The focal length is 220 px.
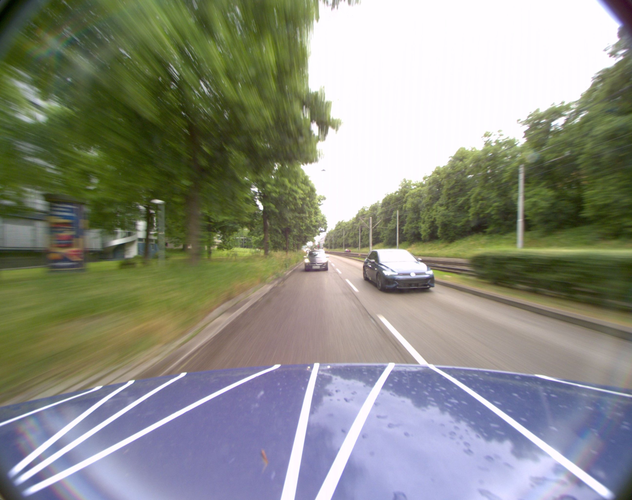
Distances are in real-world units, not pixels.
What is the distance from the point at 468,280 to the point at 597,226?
23073 mm

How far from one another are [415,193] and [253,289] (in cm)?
5746

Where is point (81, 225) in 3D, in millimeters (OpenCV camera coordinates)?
(-12117, -1364, 11427)

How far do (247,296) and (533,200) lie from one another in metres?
31.6

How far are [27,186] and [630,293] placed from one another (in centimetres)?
1198

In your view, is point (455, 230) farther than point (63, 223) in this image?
Yes

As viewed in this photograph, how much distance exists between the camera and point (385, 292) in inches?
313

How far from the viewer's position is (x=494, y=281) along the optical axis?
772 centimetres

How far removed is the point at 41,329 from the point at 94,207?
54.7ft

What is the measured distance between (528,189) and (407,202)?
29.1 m

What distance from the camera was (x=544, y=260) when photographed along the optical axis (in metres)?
5.85

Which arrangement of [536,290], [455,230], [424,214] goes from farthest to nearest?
[424,214] > [455,230] > [536,290]

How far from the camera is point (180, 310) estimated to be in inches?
167

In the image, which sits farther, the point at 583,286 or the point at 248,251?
the point at 248,251

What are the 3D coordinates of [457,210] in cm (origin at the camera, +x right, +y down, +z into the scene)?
(2455, -744, 3896)

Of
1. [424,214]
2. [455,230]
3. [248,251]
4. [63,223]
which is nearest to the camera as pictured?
[63,223]

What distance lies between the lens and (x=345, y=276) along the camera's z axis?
1279cm

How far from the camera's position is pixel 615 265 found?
447 centimetres

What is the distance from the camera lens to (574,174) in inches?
977

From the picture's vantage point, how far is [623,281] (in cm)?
440

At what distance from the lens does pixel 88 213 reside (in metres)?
14.1

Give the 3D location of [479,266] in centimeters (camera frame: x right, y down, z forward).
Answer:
(611, 53, 837)

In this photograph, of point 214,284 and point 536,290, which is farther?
point 536,290
